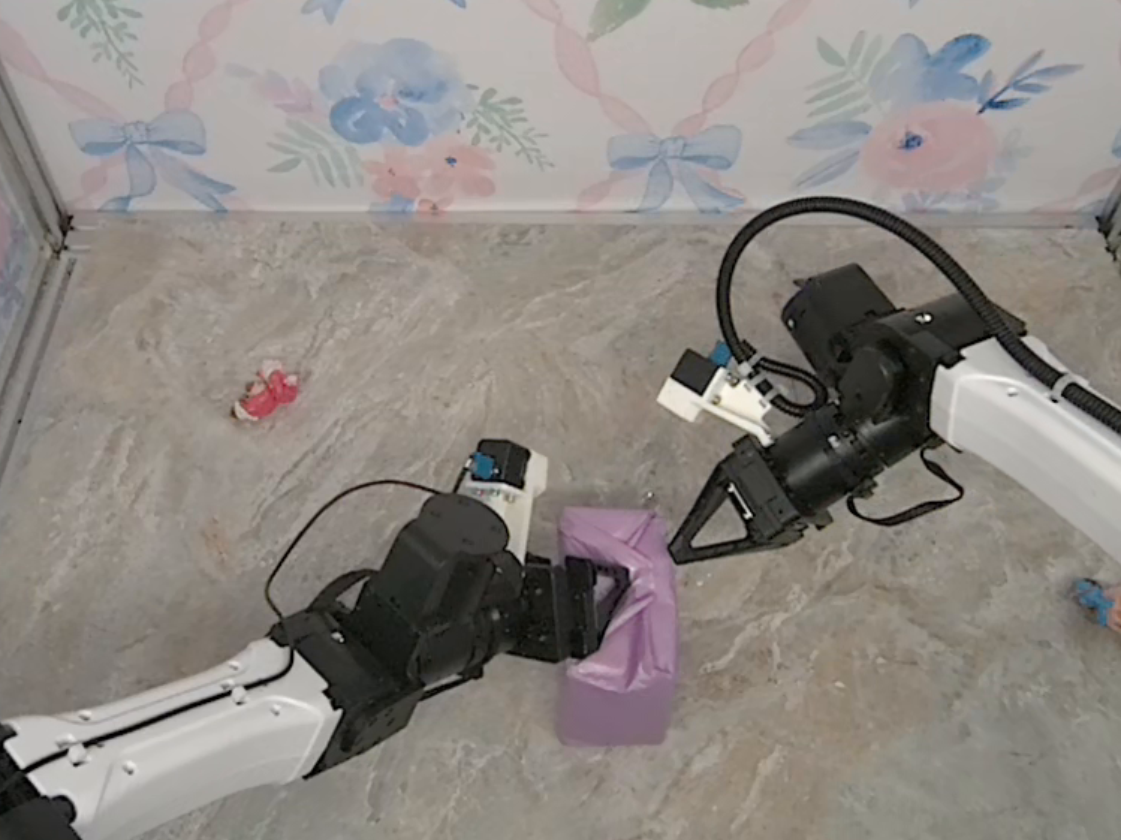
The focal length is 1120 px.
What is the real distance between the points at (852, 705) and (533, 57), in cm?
67.3
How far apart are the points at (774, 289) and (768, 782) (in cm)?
51.8
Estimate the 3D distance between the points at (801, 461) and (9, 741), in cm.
49.0
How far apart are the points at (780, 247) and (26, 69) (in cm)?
81.0
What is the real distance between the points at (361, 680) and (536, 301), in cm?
59.8
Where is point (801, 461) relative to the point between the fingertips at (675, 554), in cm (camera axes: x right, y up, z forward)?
7.5, 7.2, -5.7
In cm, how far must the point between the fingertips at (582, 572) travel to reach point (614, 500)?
18.4
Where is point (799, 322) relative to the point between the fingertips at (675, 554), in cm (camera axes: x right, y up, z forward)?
8.2, 16.5, -2.5
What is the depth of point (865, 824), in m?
0.844
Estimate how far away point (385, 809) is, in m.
0.845
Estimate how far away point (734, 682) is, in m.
0.915
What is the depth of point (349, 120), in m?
1.191
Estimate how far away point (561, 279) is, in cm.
120.0
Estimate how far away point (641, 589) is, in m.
0.822
